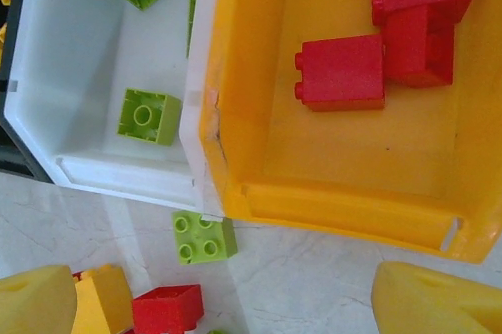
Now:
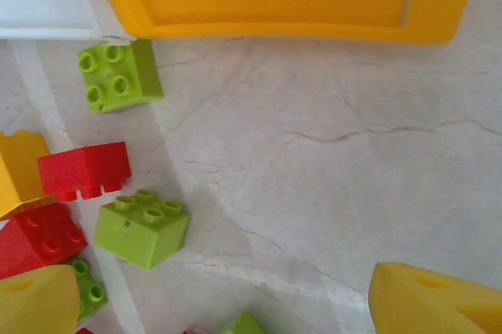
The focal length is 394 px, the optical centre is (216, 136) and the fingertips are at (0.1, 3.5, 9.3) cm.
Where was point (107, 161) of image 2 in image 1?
[191, 307]
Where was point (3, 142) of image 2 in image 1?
[97, 279]
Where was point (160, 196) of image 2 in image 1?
out of view
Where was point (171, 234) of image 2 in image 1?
out of view
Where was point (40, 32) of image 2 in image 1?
[145, 198]
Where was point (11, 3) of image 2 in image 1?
[128, 178]
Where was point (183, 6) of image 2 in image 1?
[277, 209]
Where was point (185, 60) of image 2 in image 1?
[258, 225]
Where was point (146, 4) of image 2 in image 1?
[249, 204]
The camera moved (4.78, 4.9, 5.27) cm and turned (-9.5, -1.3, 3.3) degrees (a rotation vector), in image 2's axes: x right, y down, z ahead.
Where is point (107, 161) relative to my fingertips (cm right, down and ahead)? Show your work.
Same point in image 1: (191, 307)
Lens distortion: small
With the camera's turn undone = (191, 307) rotated by (9.5, 1.3, -3.3) degrees = (209, 235)
Parallax in x = 209 - 107 = 102 px
Pixels from centre = 209 - 216 = -7 px
Depth = (focal length * move right - pixels from centre * move ahead) / parallax = (394 * 4.78 - (-7) * 5.27) / 102 = (1883.32 - (-36.89)) / 102 = 1920.21 / 102 = 18.8 cm
Right of the camera = (x - centre x) * depth / focal length = (107 - 216) * 18.8 / 394 = -5.2 cm
Down from the camera = (y - centre y) * depth / focal length = (161 - 136) * 18.8 / 394 = 1.2 cm
Offset = (right, down, depth) - fingertips = (-5.2, 1.2, 18.8) - (0.1, 3.5, 9.3) = (-5.3, -2.3, 9.5) cm
Between the fingers? no
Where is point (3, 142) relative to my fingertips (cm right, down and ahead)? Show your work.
Same point in image 1: (97, 279)
Lens distortion: small
With the camera's turn undone = (97, 279) rotated by (9.5, 1.3, -3.3) degrees = (118, 214)
Parallax in x = 118 - 3 = 115 px
Pixels from centre = 118 - 216 = -98 px
Depth = (focal length * move right - pixels from centre * move ahead) / parallax = (394 * 4.78 - (-98) * 5.27) / 115 = (1883.32 - (-516.46)) / 115 = 2399.78 / 115 = 20.9 cm
Right of the camera = (x - centre x) * depth / focal length = (3 - 216) * 20.9 / 394 = -11.3 cm
Down from the camera = (y - centre y) * depth / focal length = (142 - 136) * 20.9 / 394 = 0.3 cm
Offset = (right, down, depth) - fingertips = (-11.3, 0.3, 20.9) - (0.1, 3.5, 9.3) = (-11.4, -3.2, 11.6) cm
Between the fingers? no
